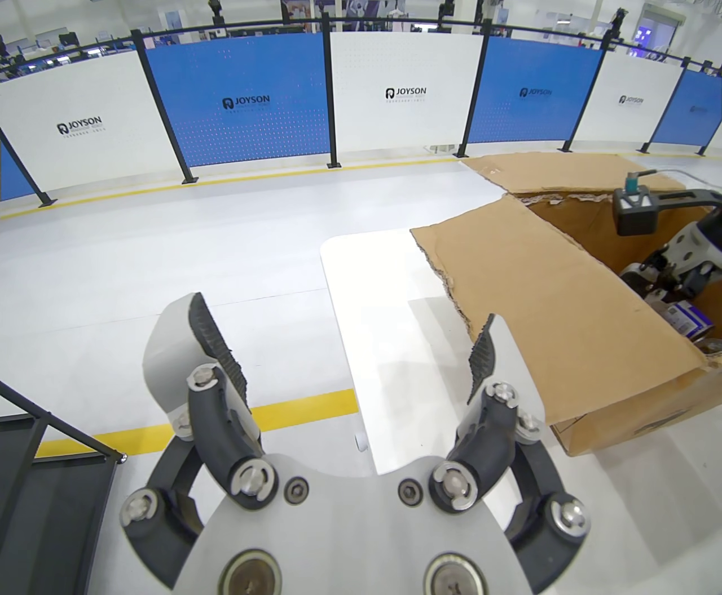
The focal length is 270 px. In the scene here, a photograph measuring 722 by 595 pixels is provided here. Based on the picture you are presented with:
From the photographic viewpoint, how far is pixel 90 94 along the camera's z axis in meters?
1.93

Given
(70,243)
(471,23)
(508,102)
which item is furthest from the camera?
(508,102)

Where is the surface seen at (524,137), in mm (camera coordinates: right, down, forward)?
(1967, -1886, 2923)

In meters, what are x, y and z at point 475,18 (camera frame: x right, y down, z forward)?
(1.154, -2.640, 2.273)

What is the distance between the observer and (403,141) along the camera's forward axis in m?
2.73

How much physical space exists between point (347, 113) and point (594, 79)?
272.4 centimetres

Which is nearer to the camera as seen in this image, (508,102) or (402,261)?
(402,261)

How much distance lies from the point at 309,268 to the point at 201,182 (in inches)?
68.90

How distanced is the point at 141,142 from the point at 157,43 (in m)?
0.78

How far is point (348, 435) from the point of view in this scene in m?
0.93

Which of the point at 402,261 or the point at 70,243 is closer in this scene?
the point at 402,261

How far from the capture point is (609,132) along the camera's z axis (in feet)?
9.99

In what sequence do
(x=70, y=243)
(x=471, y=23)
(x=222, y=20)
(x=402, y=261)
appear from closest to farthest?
(x=402, y=261) → (x=70, y=243) → (x=471, y=23) → (x=222, y=20)

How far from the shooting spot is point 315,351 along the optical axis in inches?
46.10

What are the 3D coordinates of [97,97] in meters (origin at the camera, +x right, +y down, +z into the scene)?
(-2.029, -1.661, 1.957)

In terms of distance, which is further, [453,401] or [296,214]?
[296,214]

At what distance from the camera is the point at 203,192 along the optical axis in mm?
2342

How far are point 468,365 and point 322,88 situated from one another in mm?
2806

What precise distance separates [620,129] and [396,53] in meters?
3.09

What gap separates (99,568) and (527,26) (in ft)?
14.73

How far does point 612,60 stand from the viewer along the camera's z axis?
8.040 ft

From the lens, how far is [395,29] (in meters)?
2.15

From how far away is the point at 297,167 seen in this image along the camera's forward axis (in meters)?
2.71
